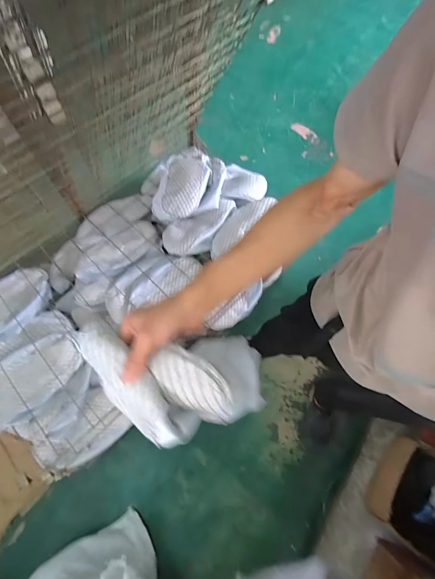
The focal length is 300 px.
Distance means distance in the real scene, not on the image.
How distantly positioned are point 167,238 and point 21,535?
4.009ft

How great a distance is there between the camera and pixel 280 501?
1.207 m

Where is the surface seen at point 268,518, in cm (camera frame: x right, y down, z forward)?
(19.4, 87.3, 118.5)

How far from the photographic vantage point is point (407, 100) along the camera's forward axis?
232mm

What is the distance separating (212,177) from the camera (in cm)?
109.9

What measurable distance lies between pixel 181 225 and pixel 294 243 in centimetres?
73.0

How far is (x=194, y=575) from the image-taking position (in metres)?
1.098

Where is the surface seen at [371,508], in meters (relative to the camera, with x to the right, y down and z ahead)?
(0.524, 0.743, 1.055)

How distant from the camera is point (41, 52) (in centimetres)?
63.7

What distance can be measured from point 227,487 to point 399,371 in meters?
1.103

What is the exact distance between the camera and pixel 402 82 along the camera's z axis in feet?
0.748

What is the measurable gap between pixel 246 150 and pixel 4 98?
149.1cm

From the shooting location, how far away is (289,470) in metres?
1.257

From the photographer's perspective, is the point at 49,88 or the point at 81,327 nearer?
the point at 49,88

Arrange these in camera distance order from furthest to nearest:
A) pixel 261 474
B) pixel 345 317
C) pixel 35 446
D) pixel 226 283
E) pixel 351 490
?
pixel 261 474 > pixel 351 490 > pixel 35 446 > pixel 345 317 > pixel 226 283

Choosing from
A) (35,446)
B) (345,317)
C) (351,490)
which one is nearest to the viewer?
(345,317)

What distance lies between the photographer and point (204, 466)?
1252mm

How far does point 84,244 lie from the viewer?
3.660 feet

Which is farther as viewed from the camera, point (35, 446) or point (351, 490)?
point (351, 490)

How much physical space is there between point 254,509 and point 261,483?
0.091 meters

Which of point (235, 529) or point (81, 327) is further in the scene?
point (235, 529)

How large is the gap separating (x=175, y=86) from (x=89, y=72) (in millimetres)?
313

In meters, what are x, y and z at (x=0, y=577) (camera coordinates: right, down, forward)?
(-0.763, 1.008, 1.088)
